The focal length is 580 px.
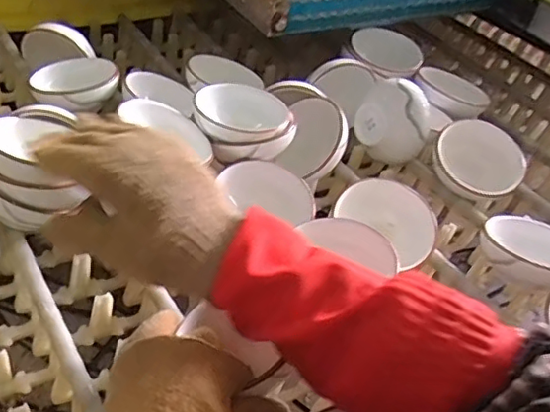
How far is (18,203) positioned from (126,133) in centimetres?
16.2

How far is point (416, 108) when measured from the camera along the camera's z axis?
0.744 meters

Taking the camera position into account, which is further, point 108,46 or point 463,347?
point 108,46

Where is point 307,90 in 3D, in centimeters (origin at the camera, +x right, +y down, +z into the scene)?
(3.5, -13.7, 70.8)

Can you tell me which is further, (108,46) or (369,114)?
(108,46)

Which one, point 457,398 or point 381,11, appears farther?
point 381,11

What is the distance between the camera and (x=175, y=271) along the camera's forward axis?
0.395 metres

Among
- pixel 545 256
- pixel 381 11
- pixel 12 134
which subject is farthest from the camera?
pixel 381 11

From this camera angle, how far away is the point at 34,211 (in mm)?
502

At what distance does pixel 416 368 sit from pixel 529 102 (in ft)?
2.429

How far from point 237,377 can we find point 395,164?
1.539 feet

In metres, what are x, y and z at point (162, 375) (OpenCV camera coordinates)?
(-0.074, 0.110, 0.363)

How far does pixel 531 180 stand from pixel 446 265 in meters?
0.293

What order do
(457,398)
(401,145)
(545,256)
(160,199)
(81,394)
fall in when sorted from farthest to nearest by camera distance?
(401,145), (545,256), (81,394), (160,199), (457,398)

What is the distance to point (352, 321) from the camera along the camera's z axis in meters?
0.359

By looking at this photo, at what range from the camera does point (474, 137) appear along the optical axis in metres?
0.762

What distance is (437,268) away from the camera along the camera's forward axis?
2.151 ft

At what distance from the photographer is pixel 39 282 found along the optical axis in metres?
0.504

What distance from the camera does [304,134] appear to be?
0.745 m

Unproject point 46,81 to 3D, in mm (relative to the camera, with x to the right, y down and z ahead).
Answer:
(-294, -160, 716)

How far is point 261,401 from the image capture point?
415mm

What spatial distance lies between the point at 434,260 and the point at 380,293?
1.031 feet

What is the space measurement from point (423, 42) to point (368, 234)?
0.630 m
